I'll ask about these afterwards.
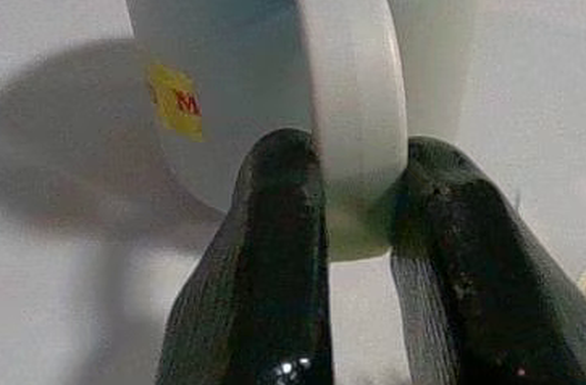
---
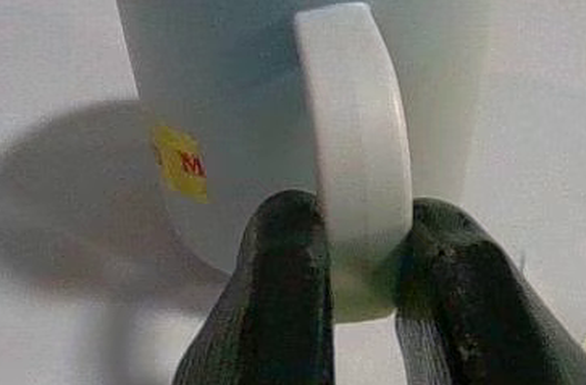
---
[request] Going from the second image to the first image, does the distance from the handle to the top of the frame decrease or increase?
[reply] Decrease
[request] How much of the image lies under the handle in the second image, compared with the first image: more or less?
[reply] Less
